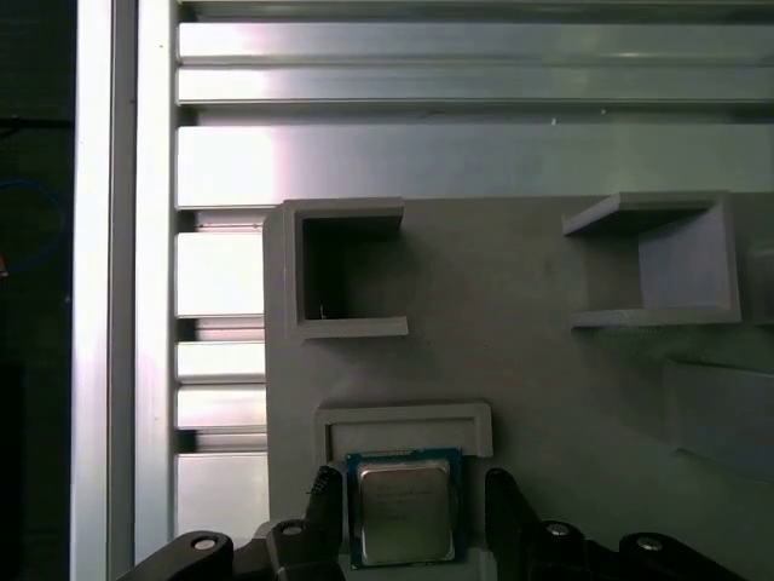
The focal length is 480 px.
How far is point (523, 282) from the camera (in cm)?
17.1
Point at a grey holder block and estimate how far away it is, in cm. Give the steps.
Location: (659, 248)
Endpoints: (586, 261), (734, 256)
Apparent size = √((734 − 586)² + (261 − 256)²) = 148 px
Physical size ≈ 4.7 cm
Depth = focal length × physical size ÷ apparent size = 480 × 4.7 ÷ 148 = 15.2 cm
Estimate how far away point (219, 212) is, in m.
0.177
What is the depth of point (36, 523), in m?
0.973
